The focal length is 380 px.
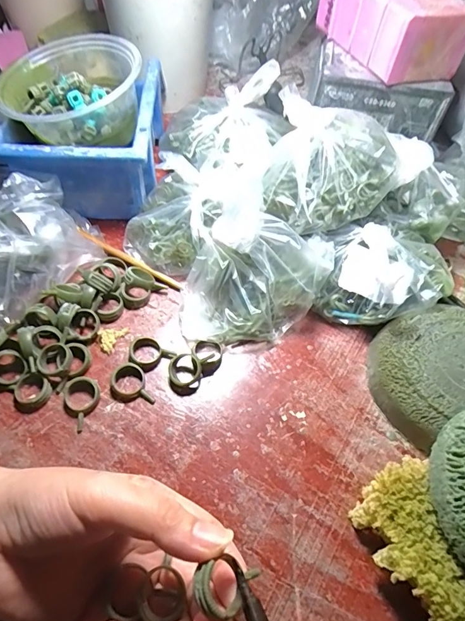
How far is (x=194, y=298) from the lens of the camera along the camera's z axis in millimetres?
299

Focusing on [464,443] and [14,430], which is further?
[14,430]

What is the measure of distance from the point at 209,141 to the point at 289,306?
168 mm

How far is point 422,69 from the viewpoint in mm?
326

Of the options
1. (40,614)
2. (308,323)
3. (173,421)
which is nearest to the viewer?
(40,614)

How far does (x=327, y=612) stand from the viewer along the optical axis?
0.701 ft

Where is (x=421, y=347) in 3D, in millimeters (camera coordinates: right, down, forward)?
(128, 26, 265)

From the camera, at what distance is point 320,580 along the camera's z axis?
0.221m

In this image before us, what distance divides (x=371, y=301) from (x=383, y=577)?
175 mm

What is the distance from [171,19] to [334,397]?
0.372 m

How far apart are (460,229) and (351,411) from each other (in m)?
0.207

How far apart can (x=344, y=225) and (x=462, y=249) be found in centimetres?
14.3

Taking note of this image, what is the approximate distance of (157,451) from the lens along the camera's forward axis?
0.252m

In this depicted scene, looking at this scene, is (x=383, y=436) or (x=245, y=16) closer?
(x=383, y=436)

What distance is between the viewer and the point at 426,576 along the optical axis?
19.9 centimetres

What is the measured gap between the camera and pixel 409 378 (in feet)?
0.842

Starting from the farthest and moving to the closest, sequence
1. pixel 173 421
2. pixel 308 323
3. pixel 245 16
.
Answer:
pixel 245 16 → pixel 308 323 → pixel 173 421

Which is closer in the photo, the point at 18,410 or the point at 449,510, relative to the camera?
the point at 449,510

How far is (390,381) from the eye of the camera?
26.4 cm

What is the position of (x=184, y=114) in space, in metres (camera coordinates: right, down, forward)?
(-0.046, -0.187, 0.367)

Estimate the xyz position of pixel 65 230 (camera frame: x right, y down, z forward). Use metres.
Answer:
(-0.126, -0.059, 0.284)

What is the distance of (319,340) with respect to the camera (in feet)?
0.997

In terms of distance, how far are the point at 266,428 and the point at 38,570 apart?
150 millimetres
